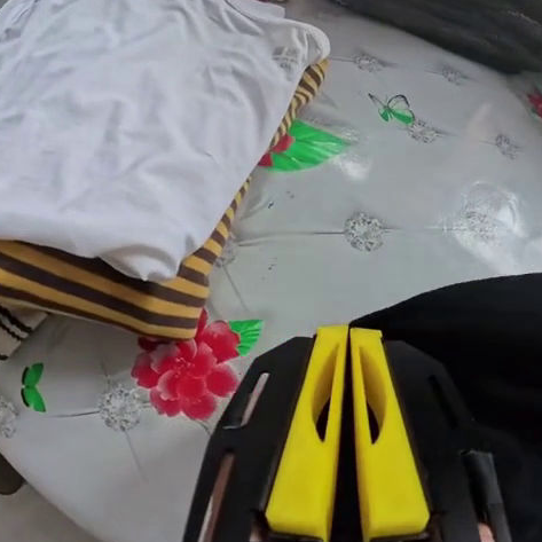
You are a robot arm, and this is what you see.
How long would a straight line from the point at (65, 295) to the point at (324, 268) be (meters)? Answer in JSON.

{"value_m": 0.177}

The point at (135, 88) or the point at (65, 295), farther from camera? Answer in JSON.

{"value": "point at (135, 88)"}

What depth would a depth sensor at the camera report for the point at (159, 171) (meters)? Answer in JSON.

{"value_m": 0.169}

Which lies at a shorter distance from the camera: the point at (324, 268) or the point at (70, 234)? Answer in JSON.

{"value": "point at (70, 234)"}

How far is the point at (103, 425) from where the picture was taken (meters)? Answer in JSON.

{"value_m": 0.209}

Estimate depth: the point at (326, 250). (Unit: meters) Answer in JSON.

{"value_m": 0.256}

